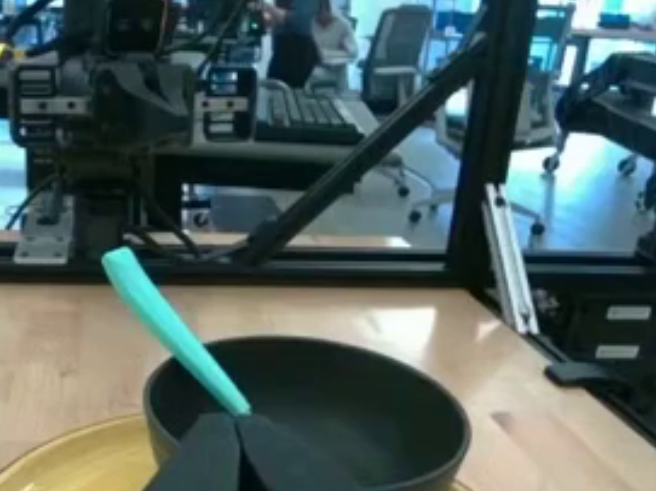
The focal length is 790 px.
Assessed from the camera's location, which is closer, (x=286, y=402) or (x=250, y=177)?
(x=286, y=402)

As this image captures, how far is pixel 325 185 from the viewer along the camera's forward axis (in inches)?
30.20

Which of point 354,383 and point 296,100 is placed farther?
point 296,100

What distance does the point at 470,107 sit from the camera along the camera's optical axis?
78.5 centimetres

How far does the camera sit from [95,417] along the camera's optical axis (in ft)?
1.594

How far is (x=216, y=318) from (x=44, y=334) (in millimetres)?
150

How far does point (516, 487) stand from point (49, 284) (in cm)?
44.5

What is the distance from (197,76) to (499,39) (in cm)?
30.7

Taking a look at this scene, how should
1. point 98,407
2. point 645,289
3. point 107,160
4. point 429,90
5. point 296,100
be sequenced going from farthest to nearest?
point 296,100 → point 645,289 → point 429,90 → point 107,160 → point 98,407

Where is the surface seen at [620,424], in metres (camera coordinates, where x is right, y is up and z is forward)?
(0.194, -0.123, 0.572)

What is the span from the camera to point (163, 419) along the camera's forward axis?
0.355m

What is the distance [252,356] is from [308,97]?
3.429 feet

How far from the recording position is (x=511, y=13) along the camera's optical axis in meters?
0.752

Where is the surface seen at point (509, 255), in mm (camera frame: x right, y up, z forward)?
(160, -11, 768)

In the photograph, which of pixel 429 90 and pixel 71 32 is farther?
pixel 429 90

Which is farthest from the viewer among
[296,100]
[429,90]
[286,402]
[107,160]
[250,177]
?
[296,100]

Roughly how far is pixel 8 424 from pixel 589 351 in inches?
24.43

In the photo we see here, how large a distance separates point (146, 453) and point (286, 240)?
371 mm

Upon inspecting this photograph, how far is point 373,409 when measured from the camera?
1.389 feet

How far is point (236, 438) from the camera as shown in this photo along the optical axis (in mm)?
94

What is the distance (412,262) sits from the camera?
0.842 metres

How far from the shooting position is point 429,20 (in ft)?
14.727

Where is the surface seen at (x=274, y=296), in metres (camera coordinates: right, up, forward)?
(-0.052, -0.048, 0.743)
